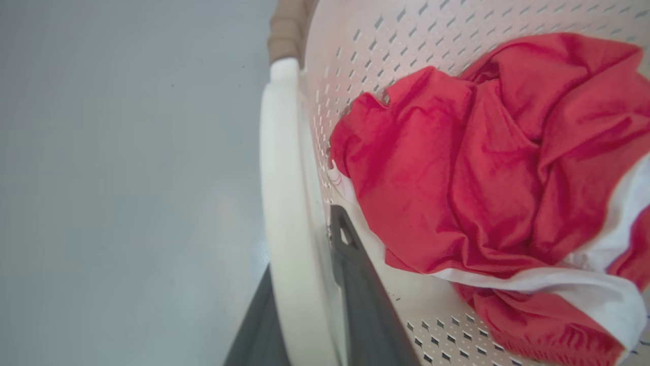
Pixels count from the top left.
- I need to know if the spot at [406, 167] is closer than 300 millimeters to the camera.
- Yes
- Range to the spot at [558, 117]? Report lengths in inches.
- 5.8 inches
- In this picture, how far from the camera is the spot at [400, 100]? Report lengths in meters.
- 0.167 meters
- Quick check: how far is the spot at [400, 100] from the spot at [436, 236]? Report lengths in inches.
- 3.6 inches
